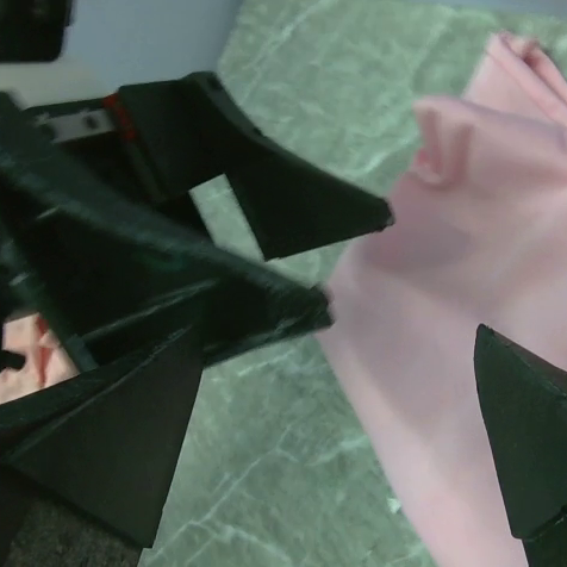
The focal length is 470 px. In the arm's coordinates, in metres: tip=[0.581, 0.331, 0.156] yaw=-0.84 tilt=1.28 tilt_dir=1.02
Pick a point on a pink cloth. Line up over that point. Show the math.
Pink cloth: at (528, 234)
Where the gripper would land: (337, 336)
Offset right in the picture ≈ 0.012 m
Offset up in the picture ≈ 0.069 m
Picture right, in the arm's axes = (cos(yaw), sin(yaw)) = (cos(-0.84), sin(-0.84)) = (0.667, -0.745)
Picture up, in the arm's axes = (-sin(yaw), cos(yaw)) = (0.745, 0.667)
Move = offset right × picture right + offset up × picture up = 0.012 × (0.667, -0.745) + 0.069 × (0.745, 0.667) = (0.059, 0.037) m
New position = tip + move = (0.581, 0.331) + (0.059, 0.037) = (0.640, 0.368) m
Distance to move = √(0.059² + 0.037²) = 0.070 m
Lined up before the move (within 0.02 m)? 0.070 ≥ 0.02, so no
